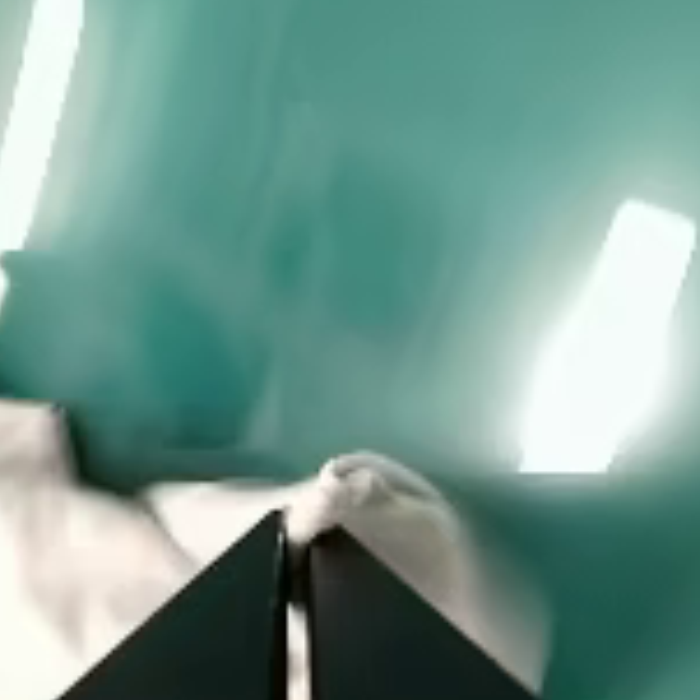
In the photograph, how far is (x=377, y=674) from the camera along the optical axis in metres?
0.11

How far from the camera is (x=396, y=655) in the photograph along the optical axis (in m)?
0.11

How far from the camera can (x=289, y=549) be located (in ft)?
0.49

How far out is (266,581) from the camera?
135 millimetres

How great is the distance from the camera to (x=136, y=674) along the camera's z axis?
109 mm

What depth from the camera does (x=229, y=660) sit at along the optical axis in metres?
0.11

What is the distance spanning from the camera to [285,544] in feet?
0.49

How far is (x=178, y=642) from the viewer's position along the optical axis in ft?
0.38

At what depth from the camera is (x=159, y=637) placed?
4.64 inches
